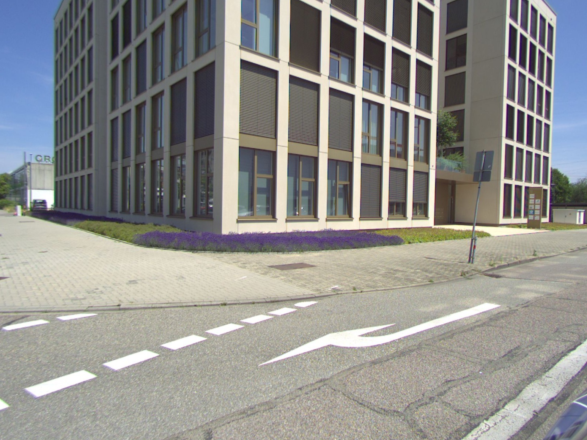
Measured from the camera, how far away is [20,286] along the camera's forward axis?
22.9 ft

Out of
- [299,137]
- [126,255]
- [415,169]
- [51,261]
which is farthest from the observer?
[415,169]

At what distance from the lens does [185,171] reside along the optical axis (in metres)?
17.6

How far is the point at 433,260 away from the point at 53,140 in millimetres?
47912

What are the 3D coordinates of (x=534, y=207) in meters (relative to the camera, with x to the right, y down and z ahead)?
(20.88, -1.07, 33.34)

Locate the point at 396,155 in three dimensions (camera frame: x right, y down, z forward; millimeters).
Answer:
(6381, -3871, 23595)

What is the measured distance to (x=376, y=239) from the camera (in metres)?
15.5

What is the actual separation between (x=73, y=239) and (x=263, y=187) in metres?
8.04

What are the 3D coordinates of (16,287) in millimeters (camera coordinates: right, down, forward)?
(-5226, 1225, 6971)

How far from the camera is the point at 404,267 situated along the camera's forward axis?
10.8m

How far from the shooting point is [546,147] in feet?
139

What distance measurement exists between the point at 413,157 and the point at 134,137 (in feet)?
58.2

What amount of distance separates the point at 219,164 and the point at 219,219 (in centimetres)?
216

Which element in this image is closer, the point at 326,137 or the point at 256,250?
the point at 256,250

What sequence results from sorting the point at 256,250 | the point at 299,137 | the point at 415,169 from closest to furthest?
the point at 256,250 → the point at 299,137 → the point at 415,169

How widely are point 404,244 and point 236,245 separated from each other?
8030 millimetres

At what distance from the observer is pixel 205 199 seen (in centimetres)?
1672

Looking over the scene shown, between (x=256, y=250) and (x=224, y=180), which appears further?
(x=224, y=180)

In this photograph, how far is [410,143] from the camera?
953 inches

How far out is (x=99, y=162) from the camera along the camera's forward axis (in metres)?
31.0

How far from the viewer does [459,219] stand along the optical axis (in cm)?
3720

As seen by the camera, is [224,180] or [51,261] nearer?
[51,261]

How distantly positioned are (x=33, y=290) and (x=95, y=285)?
1.03m
